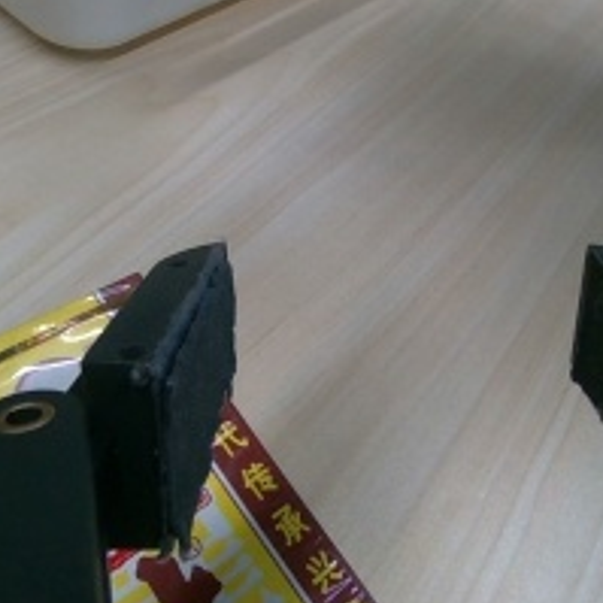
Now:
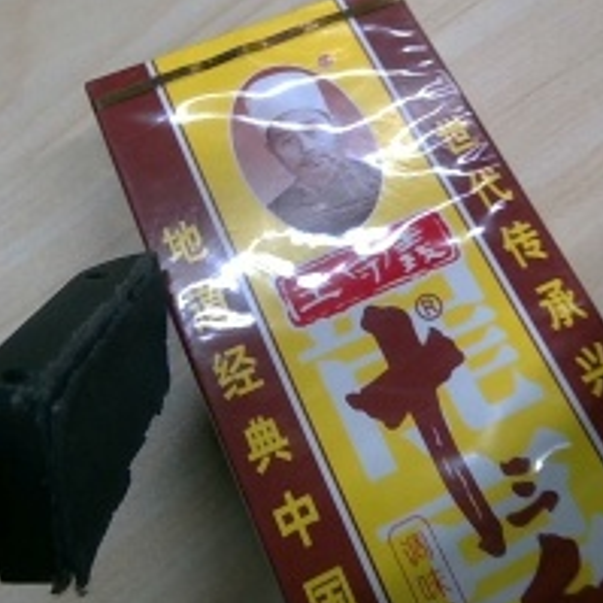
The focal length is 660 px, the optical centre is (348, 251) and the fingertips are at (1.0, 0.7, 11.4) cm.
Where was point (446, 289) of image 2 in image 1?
[203, 530]
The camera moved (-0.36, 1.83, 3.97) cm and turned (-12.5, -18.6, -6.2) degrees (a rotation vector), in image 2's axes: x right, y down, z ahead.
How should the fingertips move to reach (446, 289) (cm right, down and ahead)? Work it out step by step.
In image 1: (203, 530)
Lens distortion: small
Corrected for the turn = (203, 530) rotated by (12.5, 18.6, 6.2) degrees = (403, 363)
Parallax in y = 363 - 289 = 74 px
Pixels from centre = 363 - 251 = 112 px
Depth = (focal length * move down - pixels from centre * move ahead) / parallax = (660 * 1.83 - 112 * 3.97) / 74 = (1207.8 - 444.64) / 74 = 763.16 / 74 = 10.3 cm
Right of the camera = (x - centre x) * depth / focal length = (446 - 348) * 10.3 / 660 = 1.5 cm
Down from the camera = (y - centre y) * depth / focal length = (289 - 251) * 10.3 / 660 = 0.6 cm
From the fingertips = (right, down, depth) - fingertips = (1.5, 0.6, 10.3) - (1.0, 0.7, 11.4) = (0.5, -0.1, -1.1) cm
If I closed now, would that point be between the fingertips? yes
